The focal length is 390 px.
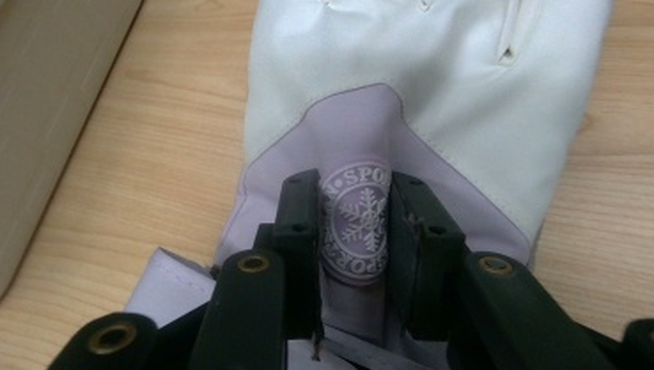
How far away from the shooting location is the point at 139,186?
20.6 centimetres

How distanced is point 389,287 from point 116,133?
200mm

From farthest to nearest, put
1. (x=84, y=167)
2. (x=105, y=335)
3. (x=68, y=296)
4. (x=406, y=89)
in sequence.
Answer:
(x=84, y=167), (x=68, y=296), (x=406, y=89), (x=105, y=335)

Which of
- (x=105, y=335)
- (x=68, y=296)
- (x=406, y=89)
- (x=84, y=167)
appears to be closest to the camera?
(x=105, y=335)

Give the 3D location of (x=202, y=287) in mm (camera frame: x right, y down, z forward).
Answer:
(-30, 25, 91)

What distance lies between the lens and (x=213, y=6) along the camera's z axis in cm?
24.7

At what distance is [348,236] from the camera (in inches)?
3.68

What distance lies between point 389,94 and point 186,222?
127 millimetres

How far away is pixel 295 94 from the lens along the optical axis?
0.382 ft

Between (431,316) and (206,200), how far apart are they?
0.14 metres

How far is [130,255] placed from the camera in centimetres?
19.1

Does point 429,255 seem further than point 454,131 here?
No

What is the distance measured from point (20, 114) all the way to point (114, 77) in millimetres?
66

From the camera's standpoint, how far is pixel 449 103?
0.398ft

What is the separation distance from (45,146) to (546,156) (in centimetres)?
23.9

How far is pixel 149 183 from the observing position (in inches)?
8.06

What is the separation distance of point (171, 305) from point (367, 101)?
0.07 m

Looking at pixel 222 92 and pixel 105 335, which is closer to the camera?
pixel 105 335

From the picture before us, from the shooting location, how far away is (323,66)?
117 millimetres

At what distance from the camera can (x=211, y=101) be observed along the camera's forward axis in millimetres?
217

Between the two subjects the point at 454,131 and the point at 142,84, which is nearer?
the point at 454,131

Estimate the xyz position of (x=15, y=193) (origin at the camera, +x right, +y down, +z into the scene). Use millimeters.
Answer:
(-162, 5, 192)

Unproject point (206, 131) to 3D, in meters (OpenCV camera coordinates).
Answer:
(-0.066, -0.029, 0.209)
